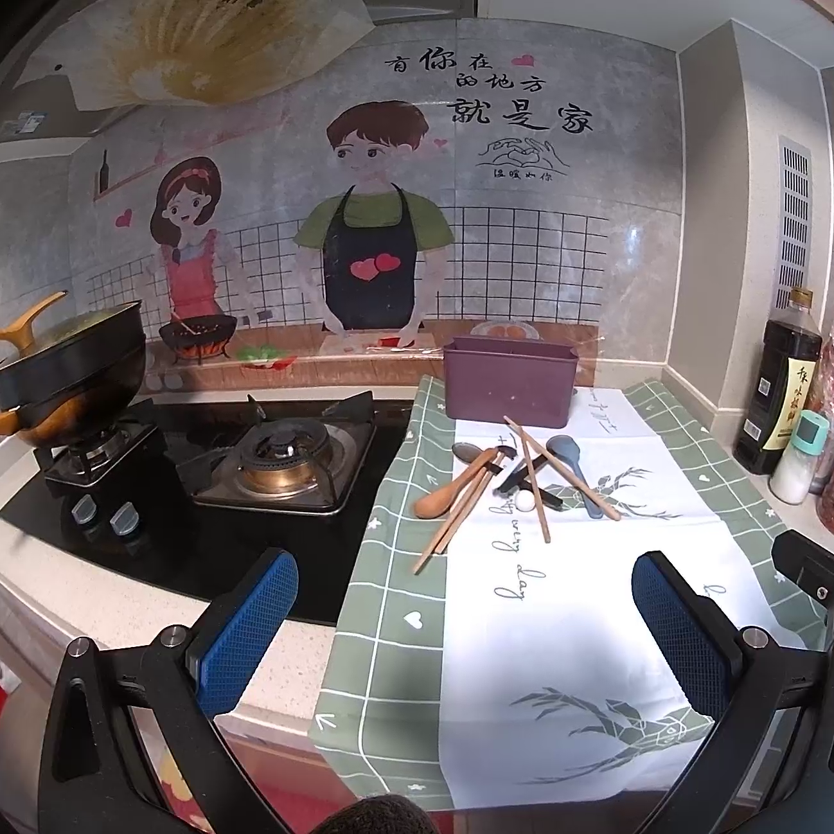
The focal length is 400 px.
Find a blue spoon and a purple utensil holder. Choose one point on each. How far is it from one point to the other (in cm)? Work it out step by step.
Blue spoon: pixel (563, 446), depth ≈ 50.0 cm
Purple utensil holder: pixel (495, 380), depth ≈ 54.1 cm
Difference across the image ≈ 12.4 cm
Depth difference = 54.1 - 50.0 = 4.1 cm
Total distance = √(difference across the image² + depth difference²) = √(12.4² + 4.1²) = 13.1 cm
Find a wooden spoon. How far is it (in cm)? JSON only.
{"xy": [438, 502], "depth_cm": 40.2}
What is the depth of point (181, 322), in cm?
64.4
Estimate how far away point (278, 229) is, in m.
0.571
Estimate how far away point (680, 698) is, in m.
0.201
